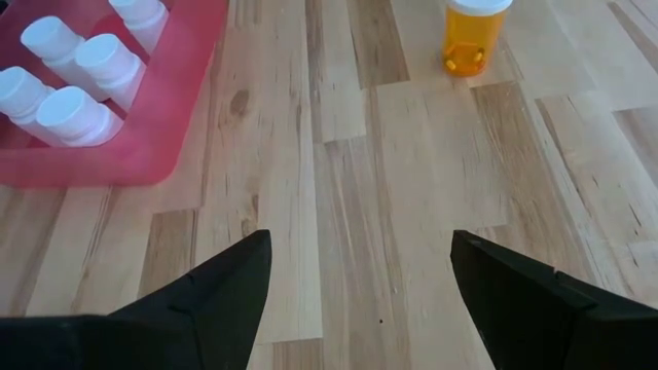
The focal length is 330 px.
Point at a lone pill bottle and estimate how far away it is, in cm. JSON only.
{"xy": [472, 37], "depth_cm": 24.4}
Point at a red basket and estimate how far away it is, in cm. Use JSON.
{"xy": [176, 122], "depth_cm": 28.4}
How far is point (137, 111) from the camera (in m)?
0.23
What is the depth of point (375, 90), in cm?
28.7
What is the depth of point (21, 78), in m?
0.25
